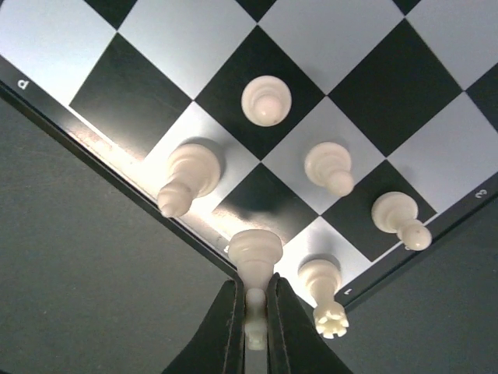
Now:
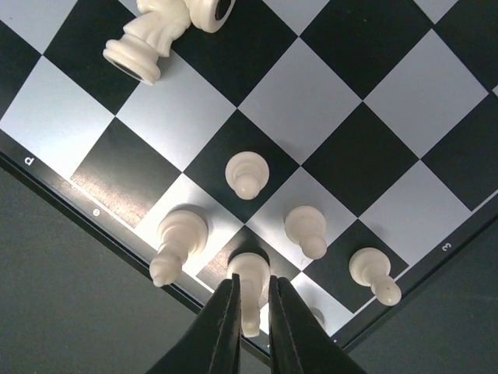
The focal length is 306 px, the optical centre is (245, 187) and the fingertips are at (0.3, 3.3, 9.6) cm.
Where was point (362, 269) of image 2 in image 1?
[387, 213]
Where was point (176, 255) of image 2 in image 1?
[186, 187]
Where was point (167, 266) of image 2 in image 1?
[177, 196]
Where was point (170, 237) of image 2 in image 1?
[180, 169]
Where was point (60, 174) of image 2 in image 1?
[58, 101]
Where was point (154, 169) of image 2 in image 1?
[162, 96]
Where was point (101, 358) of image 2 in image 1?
[109, 301]
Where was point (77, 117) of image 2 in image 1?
[73, 31]
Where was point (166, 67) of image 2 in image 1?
out of view
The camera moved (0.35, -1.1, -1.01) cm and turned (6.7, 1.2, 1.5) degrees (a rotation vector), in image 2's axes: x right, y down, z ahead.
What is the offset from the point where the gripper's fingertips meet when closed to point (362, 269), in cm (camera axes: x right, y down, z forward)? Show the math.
Same point in image 1: (387, 213)
Lens distortion: small
Corrected for the turn = (387, 213) rotated by (-6.7, -1.2, -1.5) degrees = (383, 245)
Parallax in y = 245 - 269 = -24 px
Pixels from centre = 245 - 187 = 58 px
Depth = (focal length * move down - pixels from centre * move ahead) / parallax = (306 * (-1.1) - 58 * (-1.01)) / (-24) = (-336.6 - (-58.58)) / (-24) = -278.02 / (-24) = 11.6 cm
Right of the camera = (x - centre x) * depth / focal length = (362 - 245) * 11.6 / 306 = 4.4 cm
Down from the camera = (y - centre y) * depth / focal length = (269 - 187) * 11.6 / 306 = 3.1 cm
Offset = (right, down, depth) - fingertips = (4.4, 3.1, 11.6) - (0.3, 3.3, 9.6) = (4.1, -0.2, 2.0) cm
Would the fingertips close on that exact spot? no
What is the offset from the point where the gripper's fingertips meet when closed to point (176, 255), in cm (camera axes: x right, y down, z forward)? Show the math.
Same point in image 1: (186, 187)
Lens distortion: small
Corrected for the turn = (186, 187) rotated by (-6.7, -1.2, -1.5) degrees = (179, 225)
Parallax in y = 225 - 255 = -30 px
Pixels from centre = 225 - 187 = 38 px
Depth = (focal length * move down - pixels from centre * move ahead) / parallax = (306 * (-1.1) - 38 * (-1.01)) / (-30) = (-336.6 - (-38.38)) / (-30) = -298.22 / (-30) = 9.9 cm
Right of the camera = (x - centre x) * depth / focal length = (176 - 245) * 9.9 / 306 = -2.2 cm
Down from the camera = (y - centre y) * depth / focal length = (255 - 187) * 9.9 / 306 = 2.2 cm
Offset = (right, down, depth) - fingertips = (-2.2, 2.2, 9.9) - (0.3, 3.3, 9.6) = (-2.5, -1.1, 0.3) cm
Would the fingertips close on that exact spot? maybe
